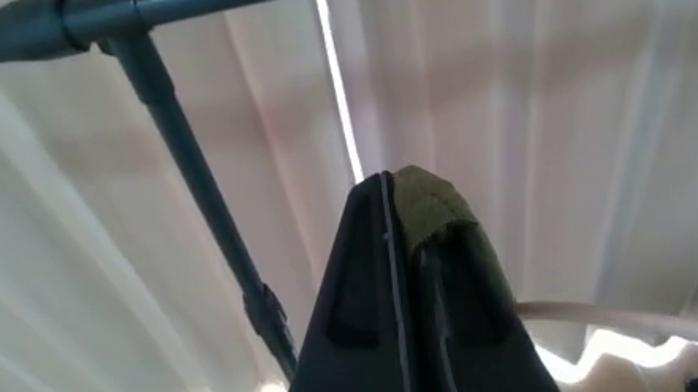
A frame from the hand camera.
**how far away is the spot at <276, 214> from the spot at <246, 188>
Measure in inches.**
3.3 inches

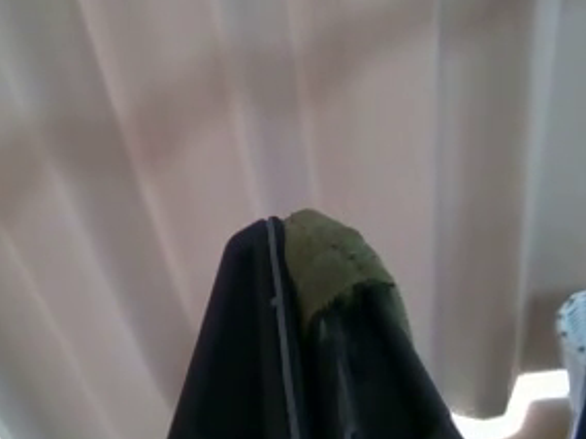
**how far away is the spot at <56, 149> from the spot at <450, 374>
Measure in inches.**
31.1 inches

